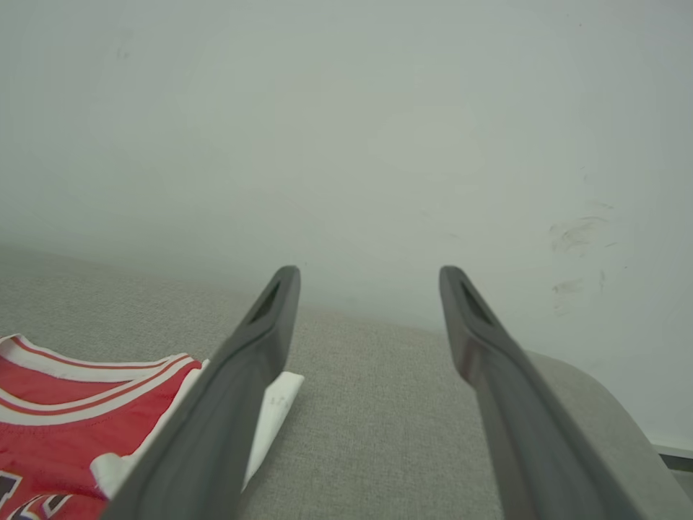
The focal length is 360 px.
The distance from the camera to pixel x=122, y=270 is 45.8 centimetres.
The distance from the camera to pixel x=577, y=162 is 48.3 centimetres.
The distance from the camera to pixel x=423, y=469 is 25.8 centimetres.
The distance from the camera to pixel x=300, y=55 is 48.8 centimetres.
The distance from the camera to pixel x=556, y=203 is 51.0 centimetres.
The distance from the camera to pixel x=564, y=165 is 48.7 centimetres.
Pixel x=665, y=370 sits 59.7 centimetres from the camera.
